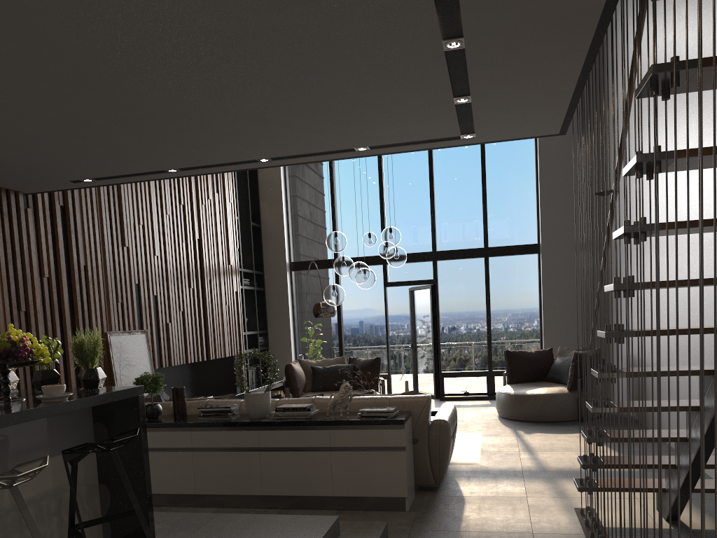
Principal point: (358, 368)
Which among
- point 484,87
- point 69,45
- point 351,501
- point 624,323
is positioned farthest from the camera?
point 624,323

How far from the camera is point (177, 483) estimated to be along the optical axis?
498cm

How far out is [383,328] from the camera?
1073 cm

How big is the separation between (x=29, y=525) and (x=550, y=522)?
317 cm

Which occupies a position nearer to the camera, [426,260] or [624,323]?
[624,323]

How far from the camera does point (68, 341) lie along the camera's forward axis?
18.3ft

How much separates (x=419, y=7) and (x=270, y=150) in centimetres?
206

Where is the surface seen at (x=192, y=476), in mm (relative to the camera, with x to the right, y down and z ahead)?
(-1334, 869, 4938)

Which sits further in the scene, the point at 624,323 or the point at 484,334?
the point at 484,334

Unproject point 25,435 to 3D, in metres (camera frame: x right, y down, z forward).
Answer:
(-1.58, 0.32, 2.91)

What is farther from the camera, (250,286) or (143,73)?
(250,286)

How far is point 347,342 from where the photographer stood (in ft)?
35.7

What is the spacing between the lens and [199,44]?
8.53 feet

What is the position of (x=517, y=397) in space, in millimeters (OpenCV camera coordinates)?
(2087, 376, 8030)

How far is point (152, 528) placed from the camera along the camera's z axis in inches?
134

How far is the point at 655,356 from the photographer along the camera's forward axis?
6.72 meters

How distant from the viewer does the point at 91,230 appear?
594 cm

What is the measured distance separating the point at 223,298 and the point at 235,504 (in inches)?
179

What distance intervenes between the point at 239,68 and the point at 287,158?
5.42 feet

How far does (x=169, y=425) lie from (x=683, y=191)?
497 cm

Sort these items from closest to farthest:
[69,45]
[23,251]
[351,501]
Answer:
1. [69,45]
2. [351,501]
3. [23,251]

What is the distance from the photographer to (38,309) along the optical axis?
522 cm

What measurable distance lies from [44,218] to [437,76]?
12.7 ft
